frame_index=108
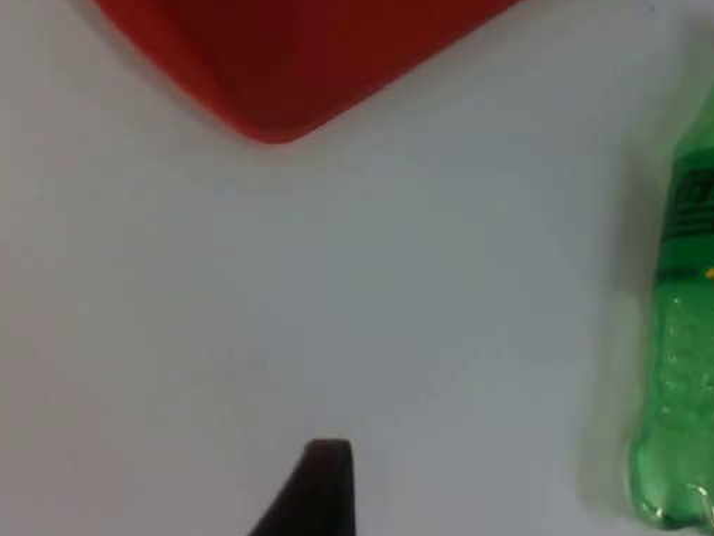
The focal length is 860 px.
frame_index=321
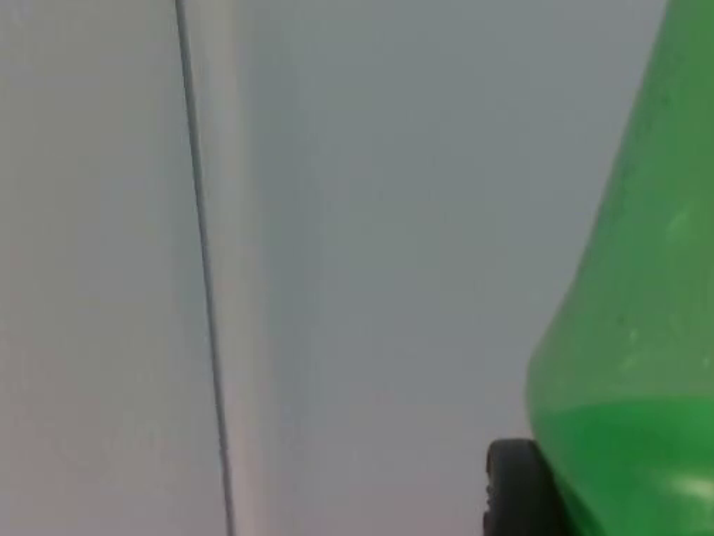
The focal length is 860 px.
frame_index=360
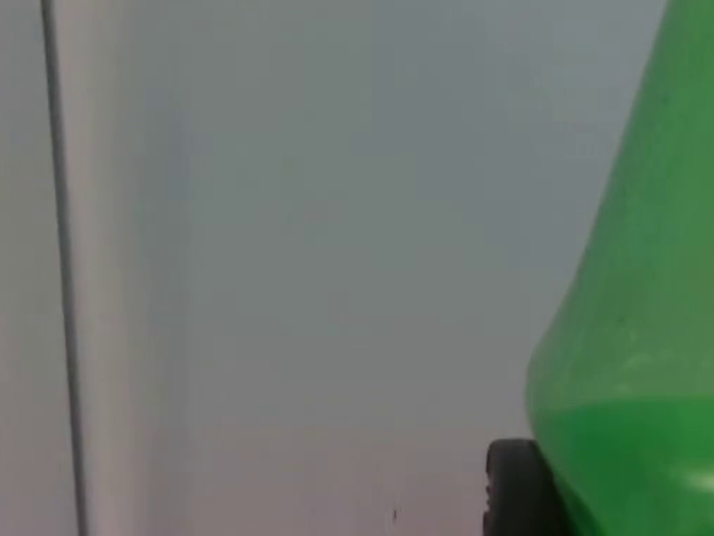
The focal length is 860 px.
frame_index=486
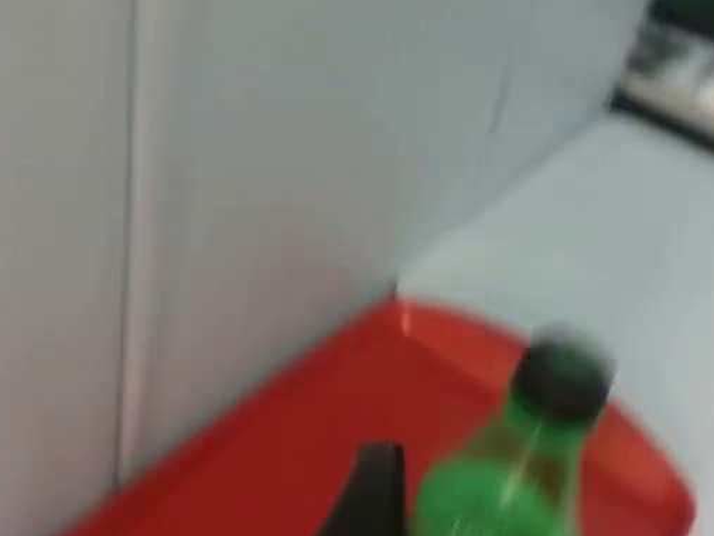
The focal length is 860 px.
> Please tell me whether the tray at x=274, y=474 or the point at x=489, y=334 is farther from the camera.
point at x=489, y=334
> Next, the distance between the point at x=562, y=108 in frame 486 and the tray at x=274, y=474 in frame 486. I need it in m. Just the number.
0.530
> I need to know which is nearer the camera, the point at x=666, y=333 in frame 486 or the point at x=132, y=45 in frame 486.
point at x=132, y=45 in frame 486
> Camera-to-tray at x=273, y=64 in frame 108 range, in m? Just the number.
0.422
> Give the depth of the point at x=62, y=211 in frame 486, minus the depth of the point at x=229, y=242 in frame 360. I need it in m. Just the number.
0.084
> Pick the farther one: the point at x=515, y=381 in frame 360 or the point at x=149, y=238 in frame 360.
point at x=515, y=381 in frame 360
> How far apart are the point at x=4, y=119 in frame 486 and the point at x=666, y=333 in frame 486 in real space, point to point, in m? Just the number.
0.616
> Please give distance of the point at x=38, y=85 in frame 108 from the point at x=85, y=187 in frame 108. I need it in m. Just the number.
0.057
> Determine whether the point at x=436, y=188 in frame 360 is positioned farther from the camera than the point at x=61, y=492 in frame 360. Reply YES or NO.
YES
